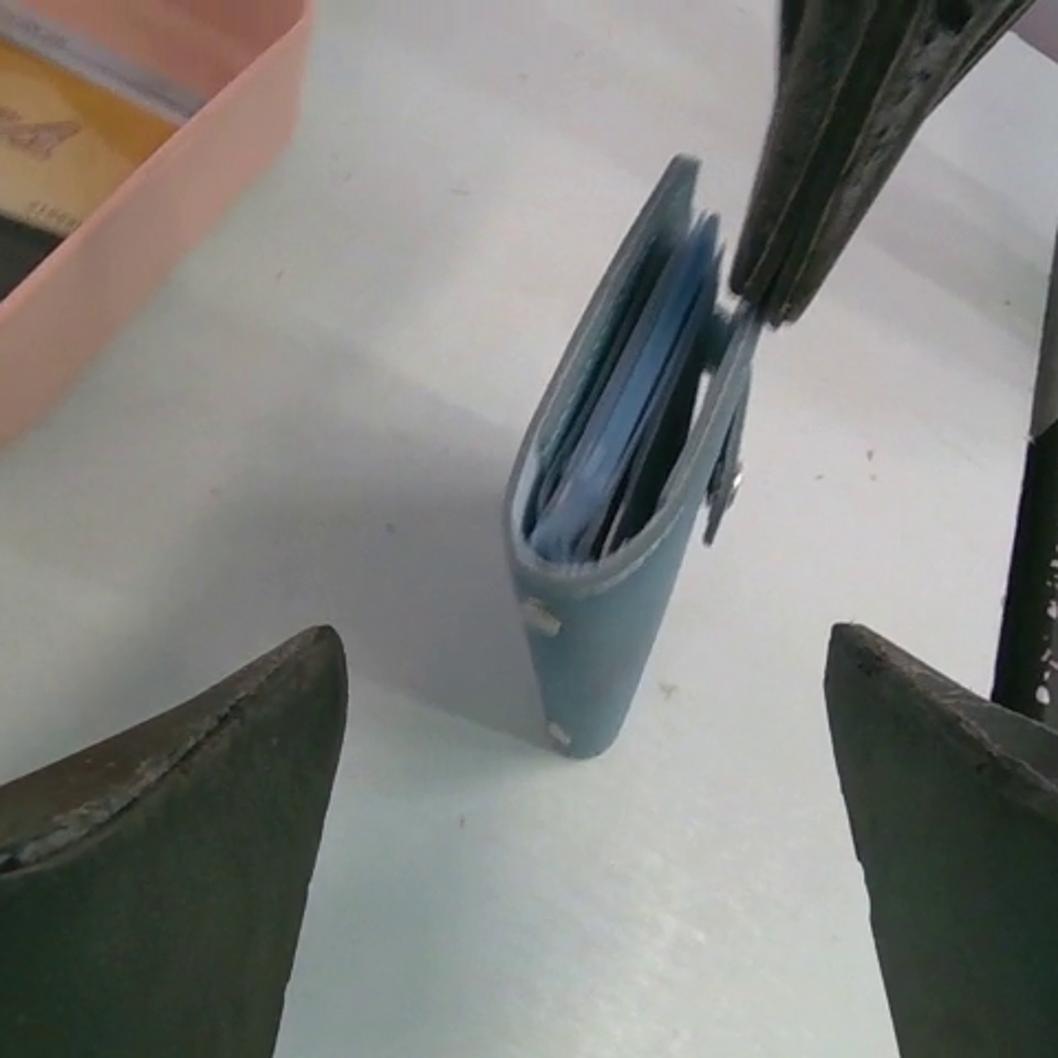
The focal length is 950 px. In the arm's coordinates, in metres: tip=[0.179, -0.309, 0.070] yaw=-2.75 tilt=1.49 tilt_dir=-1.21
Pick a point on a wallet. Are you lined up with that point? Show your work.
Wallet: at (627, 461)
Going straight down, the gripper lands at: (585, 645)
Offset right in the image ~ -0.004 m
Offset up in the image ~ 0.014 m
Image right, in the arm's axes = (cos(yaw), sin(yaw)) = (cos(-2.75), sin(-2.75)) = (-0.924, -0.382)
Image up, in the arm's axes = (-sin(yaw), cos(yaw)) = (0.382, -0.924)
Move = offset right * image right + offset up * image up = -0.004 * (-0.924, -0.382) + 0.014 * (0.382, -0.924) = (0.009, -0.011) m
New position = tip + move = (0.179, -0.309) + (0.009, -0.011) = (0.188, -0.320) m
Distance to move = sqrt(0.009**2 + (-0.011)**2) = 0.014 m
Lined up (within 0.02 m)? 0.014 < 0.02, so yes
